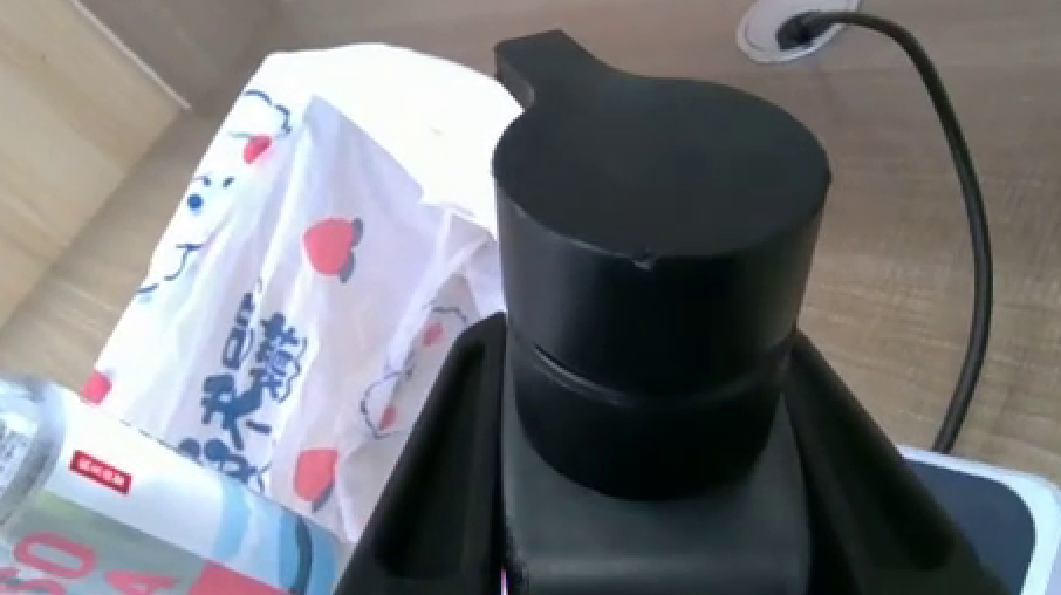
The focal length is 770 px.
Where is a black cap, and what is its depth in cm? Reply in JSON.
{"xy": [664, 174], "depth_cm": 7.1}
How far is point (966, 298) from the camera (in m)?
0.256
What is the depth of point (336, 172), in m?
0.325
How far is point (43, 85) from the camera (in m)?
0.621
